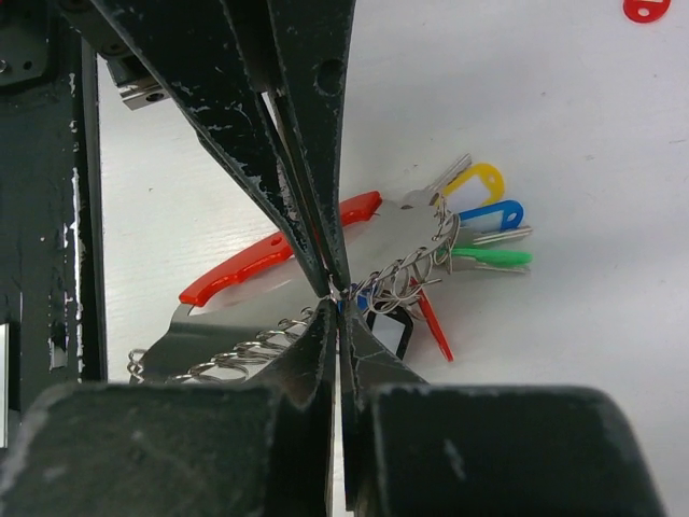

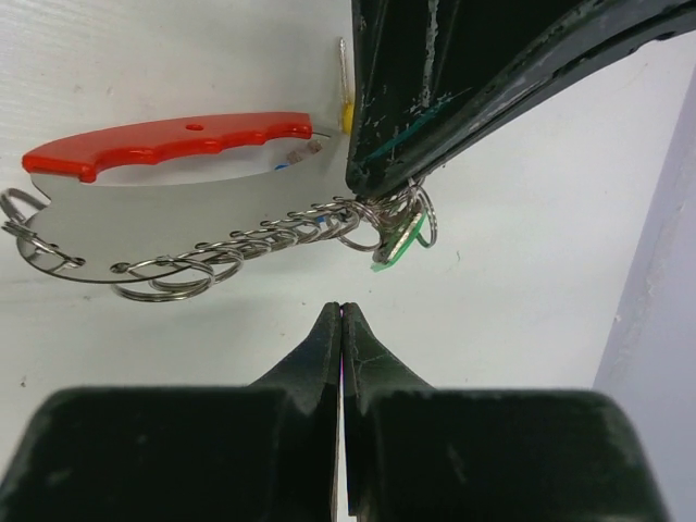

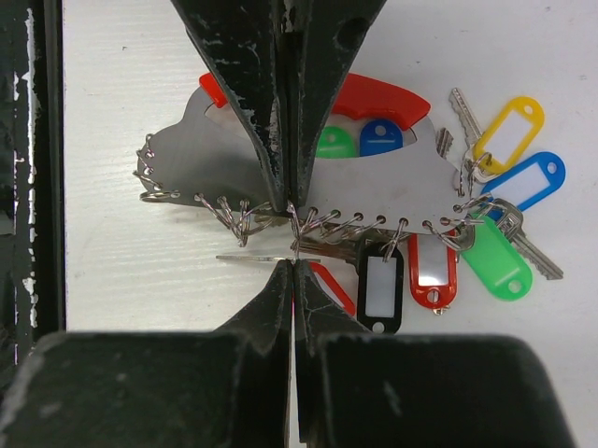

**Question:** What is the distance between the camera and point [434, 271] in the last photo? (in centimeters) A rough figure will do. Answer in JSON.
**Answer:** {"value_cm": 18}

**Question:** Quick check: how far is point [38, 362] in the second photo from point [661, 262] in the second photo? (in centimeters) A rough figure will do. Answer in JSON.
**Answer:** {"value_cm": 67}

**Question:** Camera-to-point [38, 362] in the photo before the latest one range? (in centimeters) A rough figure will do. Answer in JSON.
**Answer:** {"value_cm": 17}

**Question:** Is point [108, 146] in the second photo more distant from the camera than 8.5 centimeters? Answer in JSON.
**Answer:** {"value": true}

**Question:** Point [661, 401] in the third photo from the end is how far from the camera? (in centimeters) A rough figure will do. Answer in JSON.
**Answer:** {"value_cm": 19}

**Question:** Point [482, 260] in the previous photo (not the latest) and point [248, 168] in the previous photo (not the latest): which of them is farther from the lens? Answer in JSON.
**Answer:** {"value": "point [482, 260] in the previous photo (not the latest)"}

